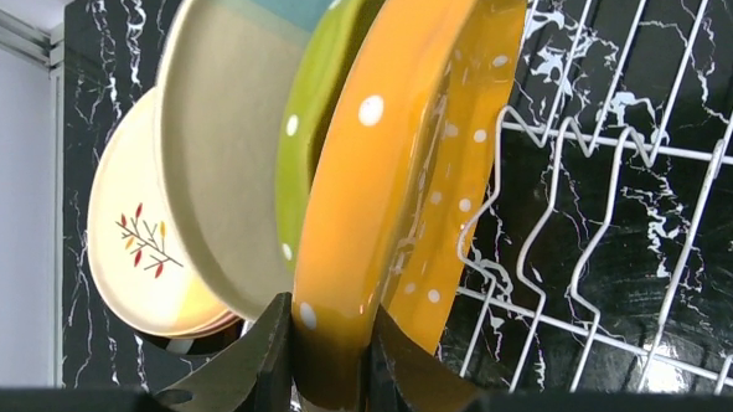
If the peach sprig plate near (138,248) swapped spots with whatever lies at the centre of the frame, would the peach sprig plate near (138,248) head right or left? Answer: right
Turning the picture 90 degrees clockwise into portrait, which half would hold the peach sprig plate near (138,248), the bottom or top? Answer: top
